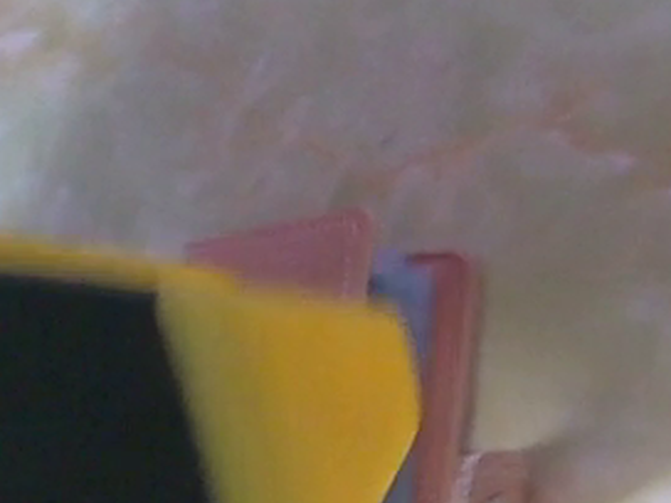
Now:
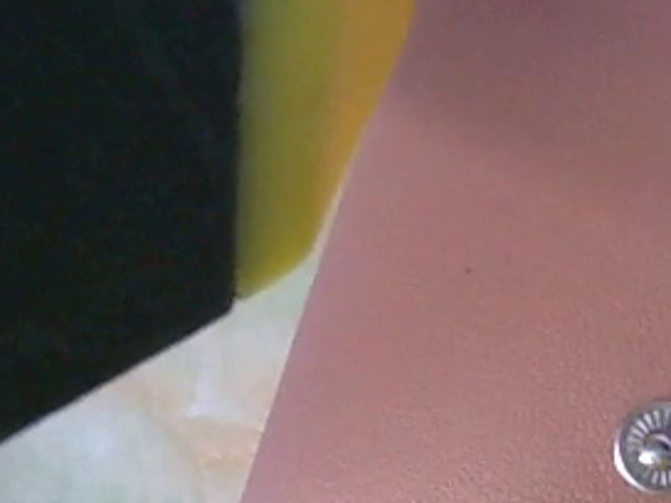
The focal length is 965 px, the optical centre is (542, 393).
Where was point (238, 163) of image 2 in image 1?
moved
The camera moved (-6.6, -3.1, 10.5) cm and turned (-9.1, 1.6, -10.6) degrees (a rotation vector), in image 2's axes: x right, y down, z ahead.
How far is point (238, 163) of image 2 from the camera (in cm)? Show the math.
Same point in image 1: it moved, so can't triangulate
Depth ~ 4.7 cm
